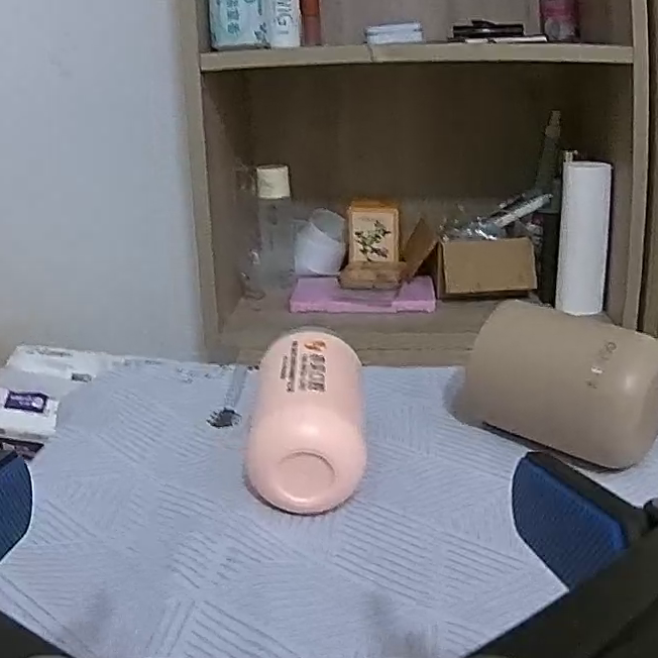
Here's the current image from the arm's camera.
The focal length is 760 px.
The true width of the pink rounded bottle seen at (x=307, y=431) is 5.4 centimeters.
The distance between the lens and the pink rounded bottle seen at (x=307, y=431) is 34.6 centimeters.
